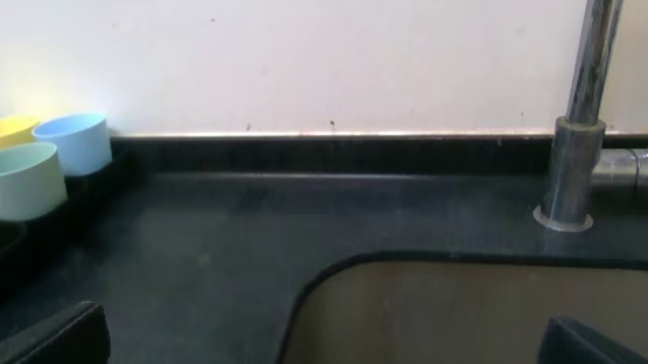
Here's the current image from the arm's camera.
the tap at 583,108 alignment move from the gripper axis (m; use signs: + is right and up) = [0.19, -0.04]
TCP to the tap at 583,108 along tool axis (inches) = 10
